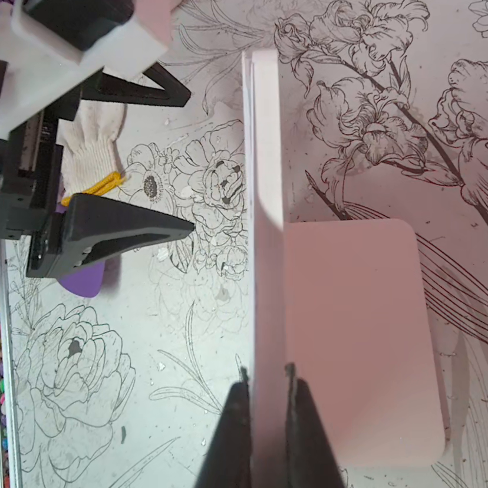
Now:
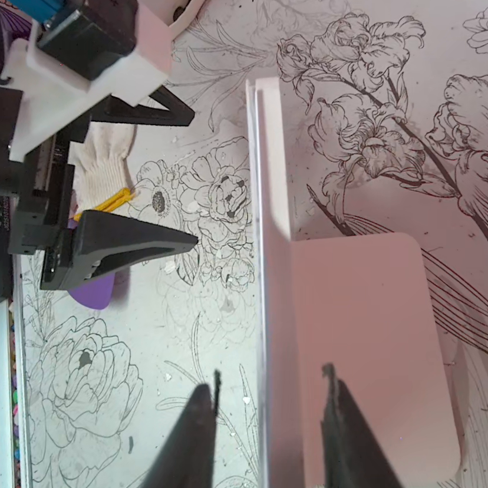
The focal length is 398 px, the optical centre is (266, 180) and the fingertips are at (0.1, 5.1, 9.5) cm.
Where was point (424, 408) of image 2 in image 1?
[409, 399]
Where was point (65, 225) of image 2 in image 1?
[53, 209]
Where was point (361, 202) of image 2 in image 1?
[361, 189]
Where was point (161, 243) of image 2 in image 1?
[155, 229]
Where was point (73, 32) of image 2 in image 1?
out of view
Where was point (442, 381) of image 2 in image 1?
[432, 373]
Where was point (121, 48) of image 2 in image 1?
[117, 14]
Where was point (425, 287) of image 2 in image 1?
[421, 276]
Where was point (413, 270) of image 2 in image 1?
[408, 258]
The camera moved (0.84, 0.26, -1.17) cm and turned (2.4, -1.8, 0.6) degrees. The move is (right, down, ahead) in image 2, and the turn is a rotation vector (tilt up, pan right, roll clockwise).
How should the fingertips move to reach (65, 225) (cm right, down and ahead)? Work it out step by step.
Match in image 1: (53, 209)
Lens distortion: small
With the camera's turn undone = (53, 209) rotated by (-2.4, 1.8, -0.6) degrees = (68, 227)
Parallax in x = 68 - 65 = 3 px, too small to triangulate
Depth: about 23.0 cm
Right of the camera = (x - centre x) * depth / focal length = (65 - 266) * 23.0 / 398 = -11.6 cm
Down from the camera = (y - centre y) * depth / focal length = (225 - 180) * 23.0 / 398 = 2.6 cm
Offset = (right, down, depth) - fingertips = (-11.6, 2.6, 23.0) - (0.1, 5.1, 9.5) = (-11.7, -2.5, 13.5) cm
Between the fingers? no
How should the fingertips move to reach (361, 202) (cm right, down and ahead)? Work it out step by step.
Match in image 1: (361, 189)
Lens distortion: small
With the camera's turn undone = (361, 189) rotated by (-2.4, 1.8, -0.6) degrees = (375, 205)
Parallax in x = 375 - 361 = 14 px
Pixels from centre = 375 - 266 = 109 px
Depth = (focal length * move right - pixels from centre * move ahead) / parallax = (398 * 0.84 - 109 * (-1.17)) / 14 = (334.32 - (-127.53)) / 14 = 461.85 / 14 = 33.0 cm
Right of the camera = (x - centre x) * depth / focal length = (361 - 266) * 33.0 / 398 = 7.9 cm
Down from the camera = (y - centre y) * depth / focal length = (202 - 180) * 33.0 / 398 = 1.8 cm
Offset = (right, down, depth) - fingertips = (7.9, 1.8, 33.0) - (0.1, 5.1, 9.5) = (7.8, -3.3, 23.5) cm
Between the fingers? no
